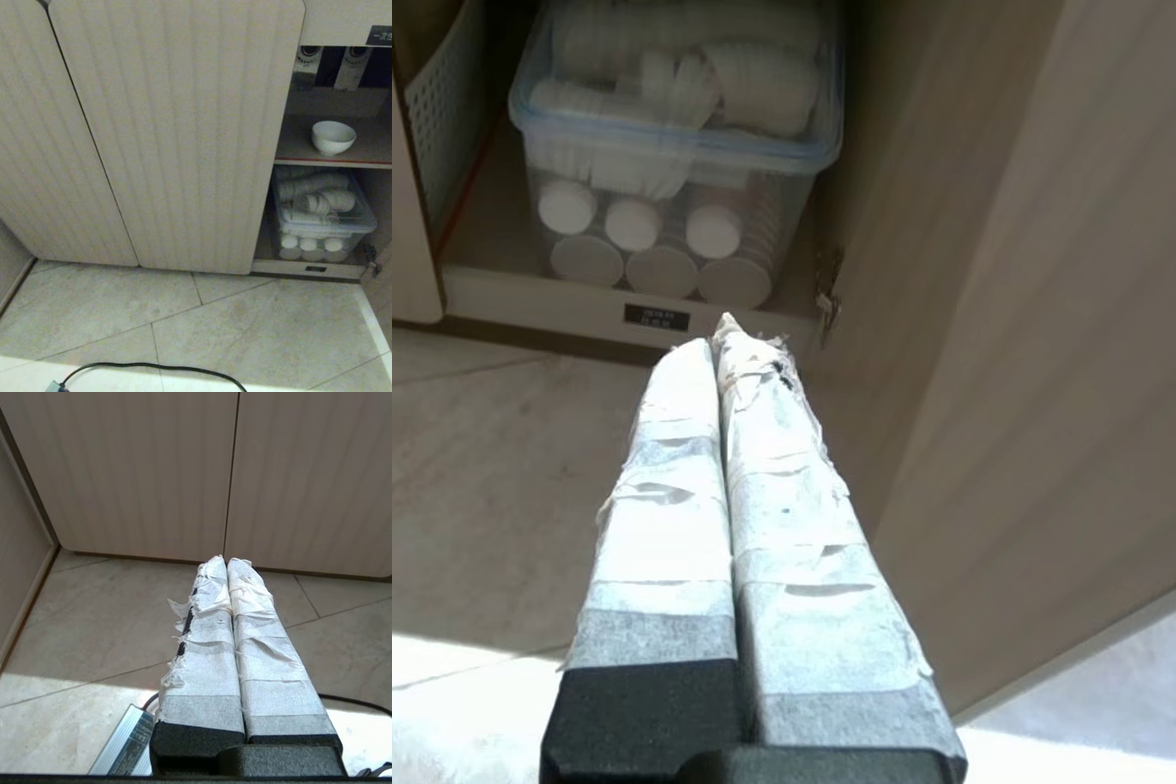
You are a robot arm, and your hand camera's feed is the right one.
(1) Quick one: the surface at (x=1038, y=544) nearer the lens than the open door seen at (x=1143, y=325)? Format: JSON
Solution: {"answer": false}
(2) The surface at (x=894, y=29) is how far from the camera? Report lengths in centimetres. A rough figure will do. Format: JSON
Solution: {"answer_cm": 67}
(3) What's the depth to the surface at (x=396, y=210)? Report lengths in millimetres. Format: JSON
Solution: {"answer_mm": 685}
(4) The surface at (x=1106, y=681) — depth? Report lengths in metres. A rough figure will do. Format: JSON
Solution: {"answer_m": 0.81}
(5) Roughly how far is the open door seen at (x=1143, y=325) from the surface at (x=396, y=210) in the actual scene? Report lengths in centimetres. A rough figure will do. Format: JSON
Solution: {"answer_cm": 64}
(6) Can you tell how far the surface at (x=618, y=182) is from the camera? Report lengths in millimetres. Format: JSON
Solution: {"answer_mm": 726}
